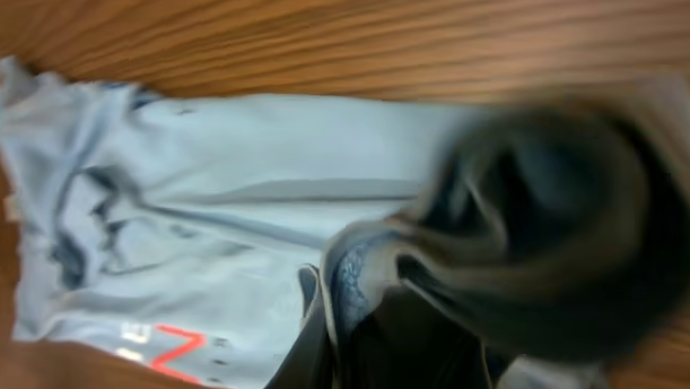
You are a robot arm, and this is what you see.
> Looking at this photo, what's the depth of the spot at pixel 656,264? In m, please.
0.162
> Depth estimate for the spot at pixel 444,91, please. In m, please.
0.195
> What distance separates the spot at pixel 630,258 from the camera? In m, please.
0.162
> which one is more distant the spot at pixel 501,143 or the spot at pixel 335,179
spot at pixel 335,179
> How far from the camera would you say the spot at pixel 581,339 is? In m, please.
0.171
